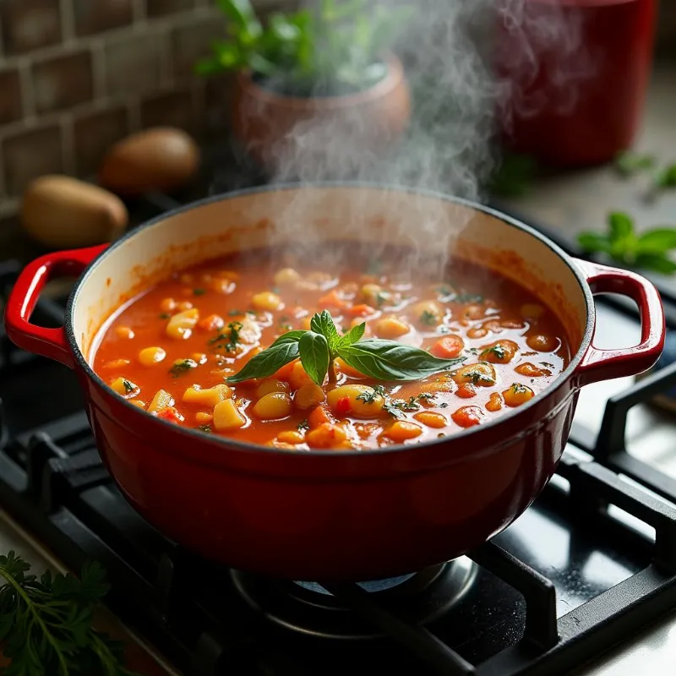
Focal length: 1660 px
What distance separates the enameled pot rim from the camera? About 671 millimeters
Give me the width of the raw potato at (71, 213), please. About 44 millimeters
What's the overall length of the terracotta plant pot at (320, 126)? About 114 millimeters
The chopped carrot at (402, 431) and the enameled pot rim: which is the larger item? The enameled pot rim
